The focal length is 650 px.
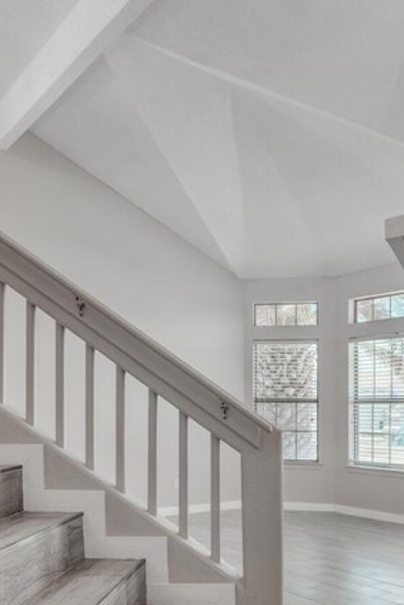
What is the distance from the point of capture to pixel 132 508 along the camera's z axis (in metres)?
2.64

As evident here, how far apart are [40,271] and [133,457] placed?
3.93 m

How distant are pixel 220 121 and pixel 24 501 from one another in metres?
3.66

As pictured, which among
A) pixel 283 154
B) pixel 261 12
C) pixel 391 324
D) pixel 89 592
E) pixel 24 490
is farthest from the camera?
pixel 391 324

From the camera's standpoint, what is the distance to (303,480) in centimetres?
725

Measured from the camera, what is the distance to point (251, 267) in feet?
24.9

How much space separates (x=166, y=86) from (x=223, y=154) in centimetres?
83

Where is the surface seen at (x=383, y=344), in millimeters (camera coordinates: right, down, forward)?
(1961, 490, 6964)

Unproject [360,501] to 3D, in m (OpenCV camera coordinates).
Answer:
(1.74, 2.20, 6.79)

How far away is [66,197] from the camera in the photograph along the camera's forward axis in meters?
6.60

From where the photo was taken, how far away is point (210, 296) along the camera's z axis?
24.7 feet

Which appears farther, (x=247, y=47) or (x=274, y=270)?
(x=274, y=270)

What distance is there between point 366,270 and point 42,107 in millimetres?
3693

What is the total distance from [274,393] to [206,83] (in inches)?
147

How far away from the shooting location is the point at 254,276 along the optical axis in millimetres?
7757

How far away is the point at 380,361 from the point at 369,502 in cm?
154

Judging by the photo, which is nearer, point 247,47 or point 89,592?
point 89,592

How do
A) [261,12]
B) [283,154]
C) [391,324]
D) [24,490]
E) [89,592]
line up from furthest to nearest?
[391,324]
[283,154]
[261,12]
[24,490]
[89,592]

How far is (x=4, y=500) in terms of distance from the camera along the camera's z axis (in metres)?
2.52

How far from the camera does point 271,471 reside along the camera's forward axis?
8.39ft

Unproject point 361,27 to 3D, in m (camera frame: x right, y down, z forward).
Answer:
(0.96, -1.59, 4.22)

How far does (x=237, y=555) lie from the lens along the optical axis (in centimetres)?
488

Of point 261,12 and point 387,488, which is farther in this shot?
point 387,488
